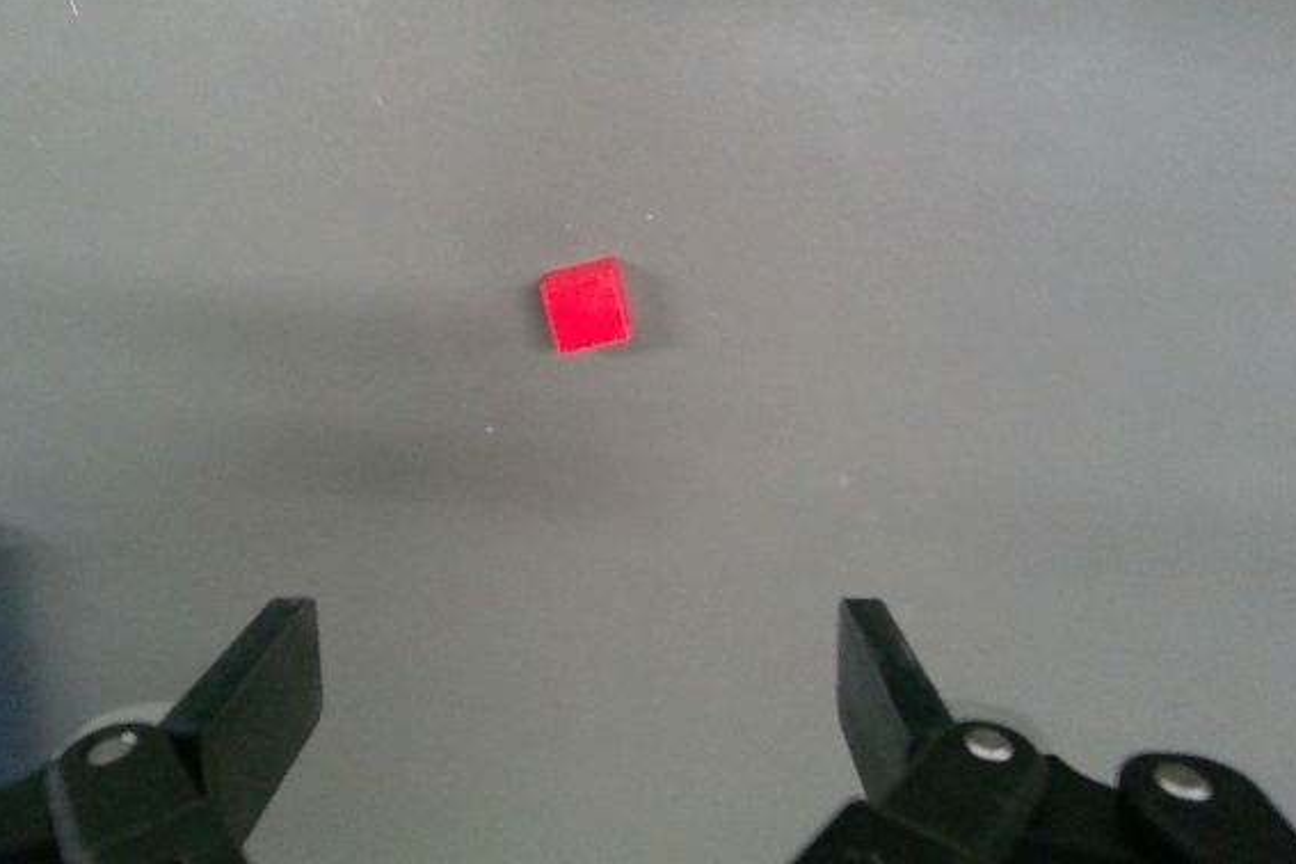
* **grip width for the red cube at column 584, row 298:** 1.6 inches
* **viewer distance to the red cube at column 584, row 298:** 17.0 inches
